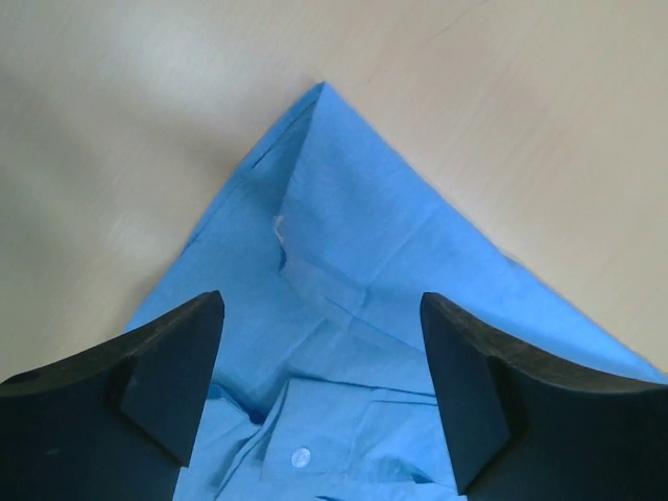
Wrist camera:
**Question:** Which has the larger depth value, the spot at (563, 128) or the spot at (312, 163)? Tell me briefly.
**Answer:** The spot at (563, 128) is further.

**Question:** what depth is the spot at (77, 76) at
Tell me briefly.
**Answer:** Somewhere near 6.8 inches.

**Question:** Which has the larger depth value, the spot at (452, 363) or the spot at (510, 238)? Tell me briefly.
**Answer:** the spot at (510, 238)

**Question:** camera to the spot at (123, 374) distance pls
Tell me briefly.
**Answer:** The depth is 3.5 inches.

